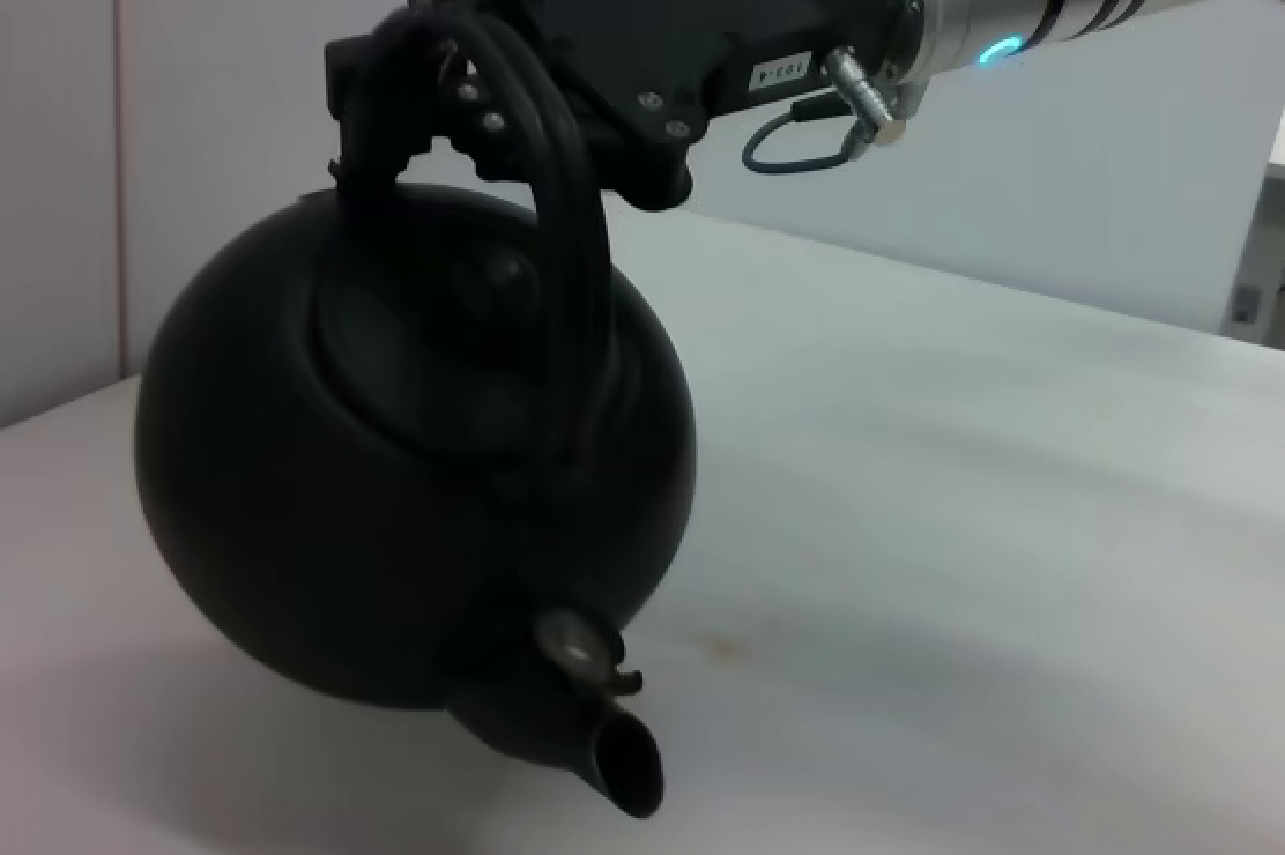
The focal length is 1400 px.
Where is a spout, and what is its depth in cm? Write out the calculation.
Location: (521, 710)
Endpoints: (548, 765), (583, 694)
Apparent size = √((583 − 548)² + (765 − 694)²) = 79 px
Real size ≈ 1.6 cm
Distance from the camera = focal length × real size ÷ apparent size = 1400 × 1.6 ÷ 79 = 28.4 cm
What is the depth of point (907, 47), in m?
0.374
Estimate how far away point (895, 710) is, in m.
0.408
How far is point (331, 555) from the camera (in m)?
0.284
